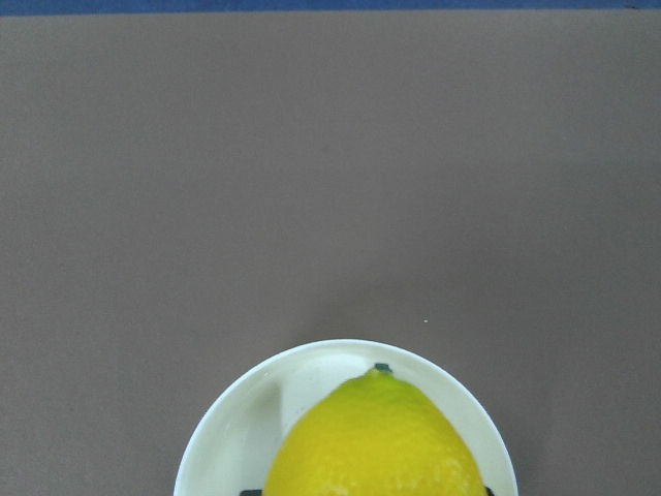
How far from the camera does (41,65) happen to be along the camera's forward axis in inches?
8.74

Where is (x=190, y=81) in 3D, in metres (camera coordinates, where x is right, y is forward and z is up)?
(-0.065, 0.224, 0.079)

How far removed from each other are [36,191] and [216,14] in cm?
11.7

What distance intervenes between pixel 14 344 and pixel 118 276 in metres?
0.05

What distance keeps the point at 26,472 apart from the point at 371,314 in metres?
0.17

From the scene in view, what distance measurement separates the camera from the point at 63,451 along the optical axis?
0.690ft

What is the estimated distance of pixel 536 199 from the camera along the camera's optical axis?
0.746 ft

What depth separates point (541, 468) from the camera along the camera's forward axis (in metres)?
0.22

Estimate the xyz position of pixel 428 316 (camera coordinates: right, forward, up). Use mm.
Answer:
(45, 220, -31)

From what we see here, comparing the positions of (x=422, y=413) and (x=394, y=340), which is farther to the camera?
(x=394, y=340)

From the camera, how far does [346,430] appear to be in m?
0.15

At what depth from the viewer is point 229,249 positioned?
0.22 metres

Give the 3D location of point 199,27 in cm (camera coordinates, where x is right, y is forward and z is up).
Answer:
(-6.2, 22.6, 10.5)

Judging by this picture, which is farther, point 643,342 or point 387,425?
point 643,342

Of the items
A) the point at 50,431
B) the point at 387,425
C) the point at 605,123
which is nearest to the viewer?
the point at 387,425

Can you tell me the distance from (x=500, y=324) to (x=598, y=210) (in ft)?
0.24

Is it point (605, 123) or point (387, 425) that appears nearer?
point (387, 425)

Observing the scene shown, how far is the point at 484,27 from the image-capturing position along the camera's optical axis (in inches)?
9.17

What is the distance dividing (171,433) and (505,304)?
0.16 meters

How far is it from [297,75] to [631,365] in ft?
0.68

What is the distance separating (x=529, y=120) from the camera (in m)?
0.23

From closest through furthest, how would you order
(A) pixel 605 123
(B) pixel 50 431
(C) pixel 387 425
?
(C) pixel 387 425, (B) pixel 50 431, (A) pixel 605 123

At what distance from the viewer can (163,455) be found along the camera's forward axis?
21.2 centimetres
